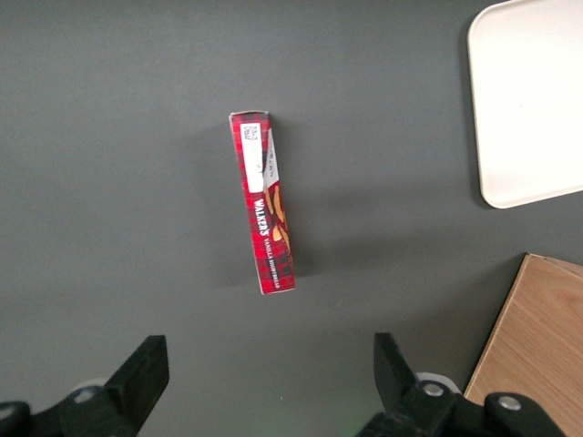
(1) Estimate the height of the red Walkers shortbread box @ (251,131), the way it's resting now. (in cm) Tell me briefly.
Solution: As it sits, the red Walkers shortbread box @ (251,131) is 10.6 cm tall.
